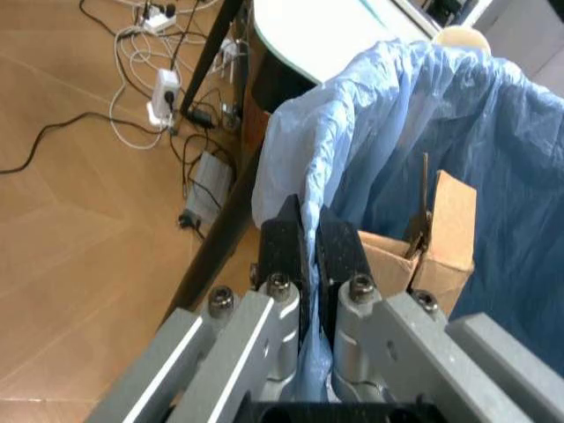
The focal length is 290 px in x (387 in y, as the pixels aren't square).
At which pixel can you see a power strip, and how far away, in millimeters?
[164, 92], 1080 millimeters

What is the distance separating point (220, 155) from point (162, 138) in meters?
0.246

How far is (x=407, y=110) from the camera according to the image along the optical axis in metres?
0.176

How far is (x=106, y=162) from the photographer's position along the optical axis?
959 mm

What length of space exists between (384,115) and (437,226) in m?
0.054

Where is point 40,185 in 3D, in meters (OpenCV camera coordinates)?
(-0.698, -0.060, 0.817)

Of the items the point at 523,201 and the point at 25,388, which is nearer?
the point at 523,201

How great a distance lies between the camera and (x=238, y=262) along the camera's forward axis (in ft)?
3.489

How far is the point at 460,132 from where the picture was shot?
18.1cm

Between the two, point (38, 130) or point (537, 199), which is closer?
point (537, 199)

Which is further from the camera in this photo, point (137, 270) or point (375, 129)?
point (137, 270)

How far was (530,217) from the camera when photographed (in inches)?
7.21

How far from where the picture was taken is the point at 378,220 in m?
0.214

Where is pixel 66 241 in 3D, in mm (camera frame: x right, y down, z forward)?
(-600, 59, 790)

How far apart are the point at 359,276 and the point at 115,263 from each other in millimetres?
911

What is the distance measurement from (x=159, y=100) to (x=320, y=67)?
1.026 meters

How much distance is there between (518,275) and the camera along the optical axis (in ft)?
0.643

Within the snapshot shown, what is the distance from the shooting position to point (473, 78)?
0.542 feet
